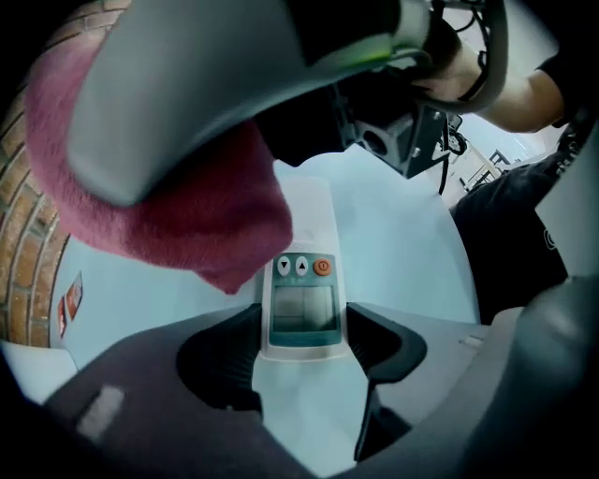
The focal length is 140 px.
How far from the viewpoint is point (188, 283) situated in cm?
10.1

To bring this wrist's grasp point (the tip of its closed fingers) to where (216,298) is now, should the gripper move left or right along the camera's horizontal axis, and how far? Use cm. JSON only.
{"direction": "left", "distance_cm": 7.9}

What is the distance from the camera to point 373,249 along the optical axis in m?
0.133

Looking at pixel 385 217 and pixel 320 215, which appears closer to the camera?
pixel 320 215

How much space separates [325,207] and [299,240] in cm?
3.3

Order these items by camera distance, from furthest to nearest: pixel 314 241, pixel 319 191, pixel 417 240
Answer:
pixel 417 240, pixel 319 191, pixel 314 241

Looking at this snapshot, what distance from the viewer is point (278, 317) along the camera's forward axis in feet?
0.207

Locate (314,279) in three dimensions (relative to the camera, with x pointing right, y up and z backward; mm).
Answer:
(6, -24, -73)

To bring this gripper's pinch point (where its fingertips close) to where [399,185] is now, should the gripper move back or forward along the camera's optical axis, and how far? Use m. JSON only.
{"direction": "forward", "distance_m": 0.077}

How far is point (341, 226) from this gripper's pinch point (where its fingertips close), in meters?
0.075

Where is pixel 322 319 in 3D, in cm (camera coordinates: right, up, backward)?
(0.9, -4.2, -6.4)

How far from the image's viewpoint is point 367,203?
0.161 metres

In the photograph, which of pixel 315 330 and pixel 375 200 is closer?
pixel 315 330

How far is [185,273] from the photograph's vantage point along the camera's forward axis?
0.104 meters

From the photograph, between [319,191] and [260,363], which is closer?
[260,363]

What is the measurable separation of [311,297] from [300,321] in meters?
0.013

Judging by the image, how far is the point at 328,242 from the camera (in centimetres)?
8.6

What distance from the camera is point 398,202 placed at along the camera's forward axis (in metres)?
0.169

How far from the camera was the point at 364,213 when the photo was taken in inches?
6.04

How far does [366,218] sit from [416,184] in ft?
0.475

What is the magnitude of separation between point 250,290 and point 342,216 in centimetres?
11.5

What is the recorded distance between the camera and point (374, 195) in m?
0.169

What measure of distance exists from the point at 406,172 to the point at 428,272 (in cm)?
12.1

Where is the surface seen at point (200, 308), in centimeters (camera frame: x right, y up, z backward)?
(-8.4, -6.1, -9.3)

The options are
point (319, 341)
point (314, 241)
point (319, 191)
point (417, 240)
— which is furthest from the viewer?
point (417, 240)

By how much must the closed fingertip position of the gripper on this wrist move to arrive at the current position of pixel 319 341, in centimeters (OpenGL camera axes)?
(0.0, 0.2, 5.2)
